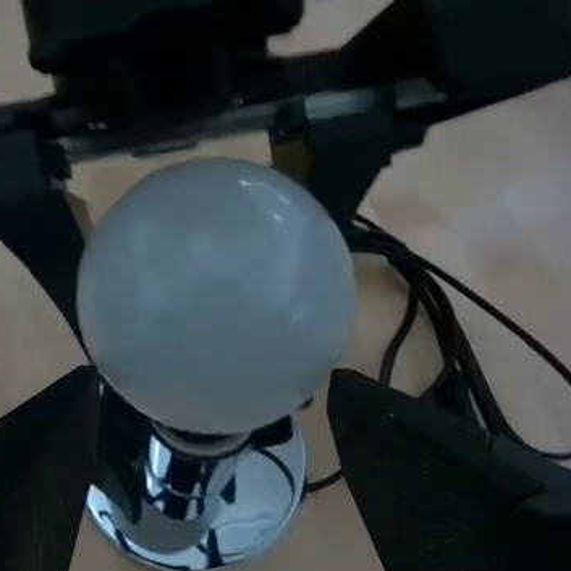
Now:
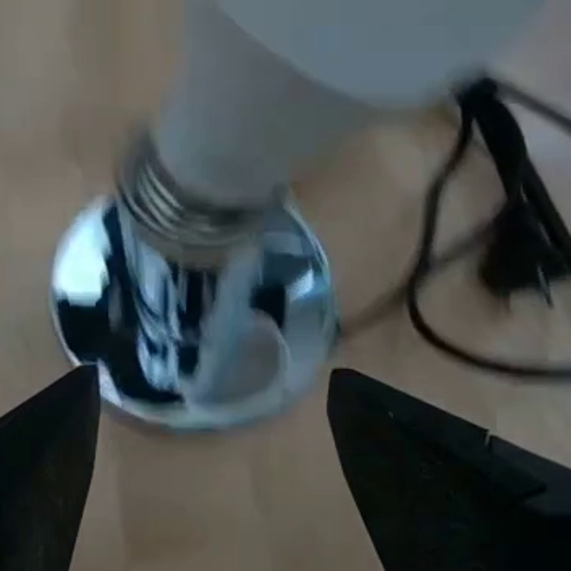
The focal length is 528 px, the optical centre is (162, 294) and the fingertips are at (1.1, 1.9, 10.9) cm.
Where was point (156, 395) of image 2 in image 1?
[155, 541]
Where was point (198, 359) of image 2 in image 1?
[188, 511]
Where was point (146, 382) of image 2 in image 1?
[147, 532]
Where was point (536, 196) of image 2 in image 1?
[466, 364]
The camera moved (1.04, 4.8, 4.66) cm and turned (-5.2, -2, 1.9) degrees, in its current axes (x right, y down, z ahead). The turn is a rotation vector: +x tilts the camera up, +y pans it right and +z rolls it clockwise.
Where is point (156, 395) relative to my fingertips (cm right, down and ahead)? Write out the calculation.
In image 1: (155, 541)
Lens distortion: small
Corrected for the turn = (155, 541) rotated by (5.2, 2, -1.9) degrees = (180, 485)
Parallax in y = 485 - 395 = 90 px
Pixels from centre = 485 - 294 = 191 px
Depth = (focal length × move down - pixels from centre × move ahead) / parallax = (528 × 4.8 - 191 × 4.66) / 90 = (2534.4 - 890.06) / 90 = 1644.34 / 90 = 18.3 cm
Right of the camera = (x - centre x) × depth / focal length = (156 - 162) × 18.3 / 528 = -0.2 cm
Down from the camera = (y - centre y) × depth / focal length = (395 - 294) × 18.3 / 528 = 3.5 cm
Offset = (right, down, depth) - fingertips = (-0.2, 3.5, 18.3) - (1.1, 1.9, 10.9) = (-1.3, 1.6, 7.4) cm
Is that point where the fingertips would close? no
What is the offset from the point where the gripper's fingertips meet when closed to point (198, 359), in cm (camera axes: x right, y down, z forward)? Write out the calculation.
In image 1: (188, 511)
Lens distortion: small
Corrected for the turn = (188, 511) rotated by (5.2, 2, -1.9) degrees = (212, 456)
Parallax in y = 456 - 359 = 97 px
Pixels from centre = 456 - 294 = 162 px
Depth = (focal length × move down - pixels from centre × move ahead) / parallax = (528 × 4.8 - 162 × 4.66) / 97 = (2534.4 - 754.92) / 97 = 1779.48 / 97 = 18.3 cm
Right of the camera = (x - centre x) × depth / focal length = (198 - 162) × 18.3 / 528 = 1.2 cm
Down from the camera = (y - centre y) × depth / focal length = (359 - 294) × 18.3 / 528 = 2.3 cm
Offset = (right, down, depth) - fingertips = (1.2, 2.3, 18.3) - (1.1, 1.9, 10.9) = (0.1, 0.4, 7.4) cm
Is that point where the fingertips would close? no
